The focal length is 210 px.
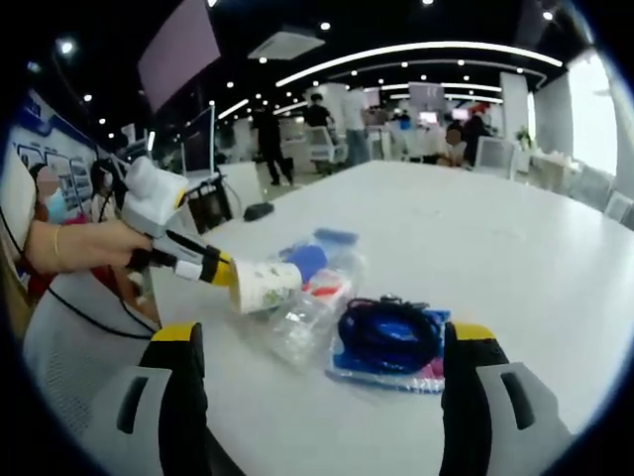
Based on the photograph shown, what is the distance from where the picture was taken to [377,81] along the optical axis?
4176 mm

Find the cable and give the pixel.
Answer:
(386, 333)

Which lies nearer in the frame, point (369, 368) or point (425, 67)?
point (369, 368)

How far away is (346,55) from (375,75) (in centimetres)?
137.2

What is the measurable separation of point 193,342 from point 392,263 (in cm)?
31.2

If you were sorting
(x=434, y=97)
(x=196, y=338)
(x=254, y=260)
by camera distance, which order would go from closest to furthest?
1. (x=196, y=338)
2. (x=254, y=260)
3. (x=434, y=97)

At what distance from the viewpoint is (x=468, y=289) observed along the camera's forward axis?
245 millimetres

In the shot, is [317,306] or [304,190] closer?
[317,306]

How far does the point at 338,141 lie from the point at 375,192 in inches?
98.51

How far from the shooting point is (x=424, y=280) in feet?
0.929

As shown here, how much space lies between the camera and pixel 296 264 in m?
0.352

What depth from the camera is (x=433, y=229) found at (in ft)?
1.310

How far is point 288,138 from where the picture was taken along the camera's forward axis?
14.514ft

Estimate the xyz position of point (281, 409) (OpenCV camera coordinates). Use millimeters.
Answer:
(-39, 174, 153)

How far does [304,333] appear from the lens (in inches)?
8.42

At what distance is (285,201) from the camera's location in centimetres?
68.0

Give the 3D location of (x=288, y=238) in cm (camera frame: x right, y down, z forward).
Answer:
(-7.2, 0.9, 45.9)

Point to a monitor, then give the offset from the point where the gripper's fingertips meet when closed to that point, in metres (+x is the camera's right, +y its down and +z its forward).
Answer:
(198, 139), offset (-0.468, -0.408, 0.500)

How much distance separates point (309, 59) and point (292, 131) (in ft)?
5.725
